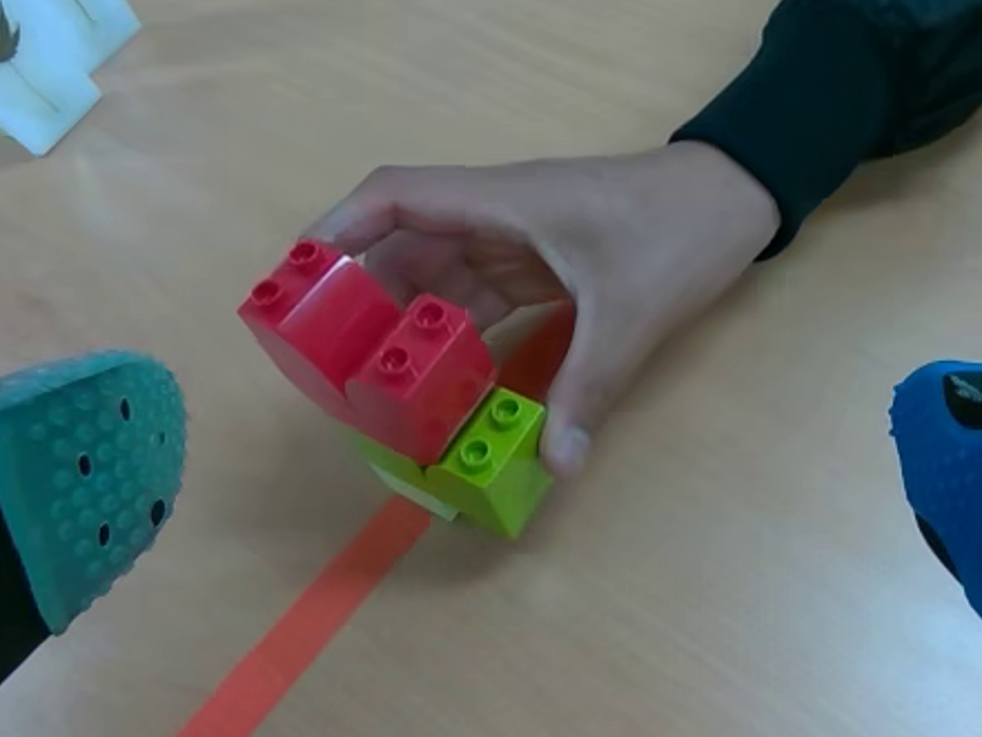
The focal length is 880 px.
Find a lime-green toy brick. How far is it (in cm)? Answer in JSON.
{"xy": [491, 475], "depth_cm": 25.8}
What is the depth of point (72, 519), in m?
0.092
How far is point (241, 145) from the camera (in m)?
0.444
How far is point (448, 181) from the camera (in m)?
0.281
